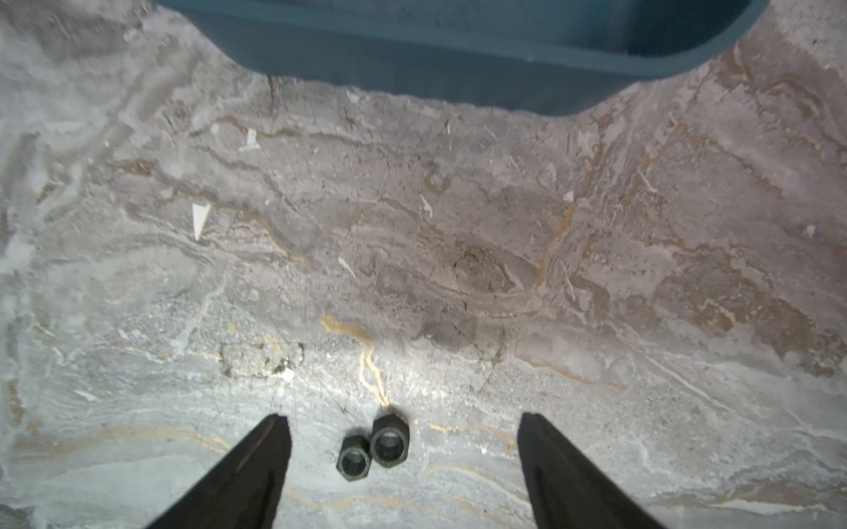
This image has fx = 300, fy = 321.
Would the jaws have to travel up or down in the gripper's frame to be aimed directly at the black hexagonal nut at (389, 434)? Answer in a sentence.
To aim directly at the black hexagonal nut at (389, 434), the end effector must shift, in its own frame, down.

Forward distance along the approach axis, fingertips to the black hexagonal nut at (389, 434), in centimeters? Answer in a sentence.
Along where the gripper points, the separation between its tips and the black hexagonal nut at (389, 434) is 5 cm.

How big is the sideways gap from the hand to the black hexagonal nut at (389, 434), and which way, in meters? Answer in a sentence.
The TCP must translate sideways to align with the black hexagonal nut at (389, 434), by 0.01 m left.

